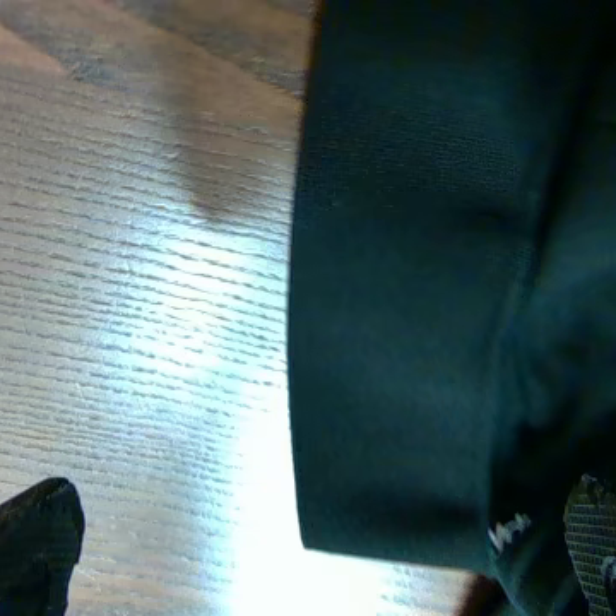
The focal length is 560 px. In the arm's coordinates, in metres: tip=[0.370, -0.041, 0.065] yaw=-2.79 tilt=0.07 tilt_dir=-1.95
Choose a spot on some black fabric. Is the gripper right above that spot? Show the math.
Black fabric: at (582, 225)
Where the gripper would land: (311, 325)
Error right in the picture ≈ 0.073 m
Error up in the picture ≈ 0.031 m
Picture right, in the arm's axes = (cos(yaw), sin(yaw)) = (cos(-2.79), sin(-2.79)) = (-0.939, -0.344)
Picture up, in the arm's axes = (-sin(yaw), cos(yaw)) = (0.344, -0.939)
Move = error right × picture right + error up × picture up = 0.073 × (-0.939, -0.344) + 0.031 × (0.344, -0.939) = (-0.058, -0.054) m
Target = tip + move = (0.370, -0.041) + (-0.058, -0.054) = (0.312, -0.095) m
Distance to move = √((-0.058)² + (-0.054)²) = 0.079 m
Lined up (within 0.02 m)? 0.079 ≥ 0.02, so no
